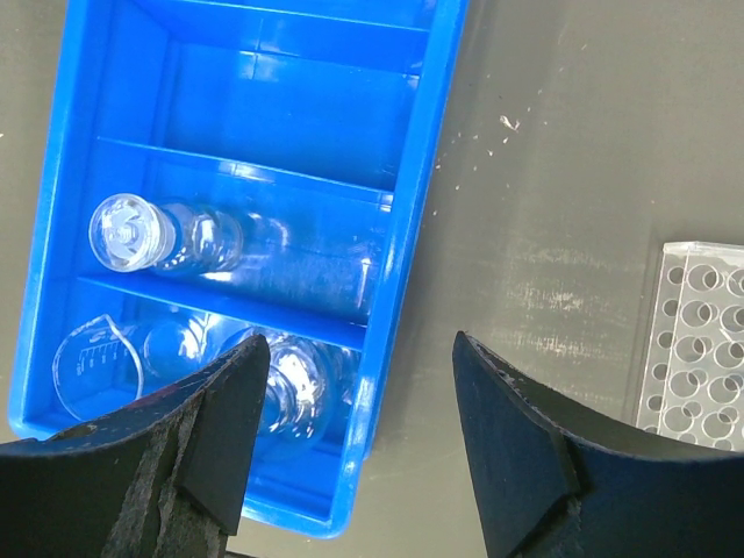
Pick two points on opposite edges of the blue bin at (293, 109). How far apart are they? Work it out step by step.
True size ≈ 19.9 cm
Edge pixels: (40, 193), (408, 272)
Apparent size = sqrt((408 - 40)^2 + (272 - 193)^2) = 376 px
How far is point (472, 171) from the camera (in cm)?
28.4
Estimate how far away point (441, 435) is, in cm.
29.4
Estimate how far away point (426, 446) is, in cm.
29.6
